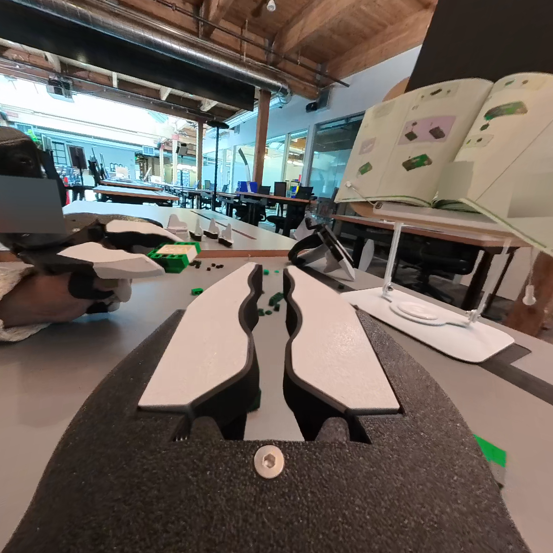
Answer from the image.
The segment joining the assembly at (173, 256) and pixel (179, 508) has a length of 206mm.
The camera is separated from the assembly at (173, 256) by 225mm.
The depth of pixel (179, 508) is 41mm.
